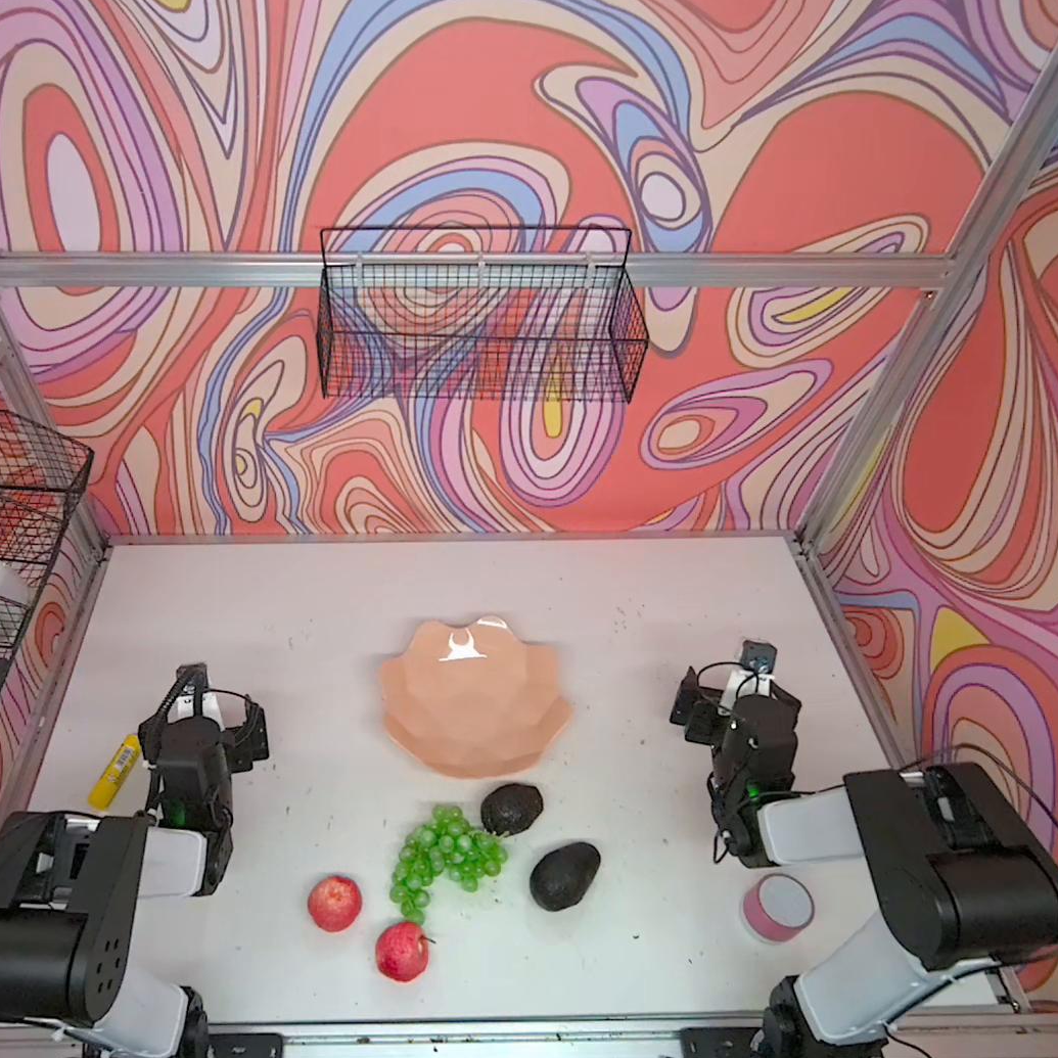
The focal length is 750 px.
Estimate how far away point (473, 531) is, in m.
1.275
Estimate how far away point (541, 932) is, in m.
0.840
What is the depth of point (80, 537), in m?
1.222
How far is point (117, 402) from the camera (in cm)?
107.4
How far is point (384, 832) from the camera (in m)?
0.915
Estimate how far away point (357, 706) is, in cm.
102.8
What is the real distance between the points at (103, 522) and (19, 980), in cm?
92.0
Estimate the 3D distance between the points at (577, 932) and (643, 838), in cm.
14.7
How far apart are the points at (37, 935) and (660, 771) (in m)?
0.749
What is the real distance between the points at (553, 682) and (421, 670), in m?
0.200
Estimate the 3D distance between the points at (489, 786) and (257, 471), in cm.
61.1
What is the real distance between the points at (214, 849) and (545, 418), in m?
0.761
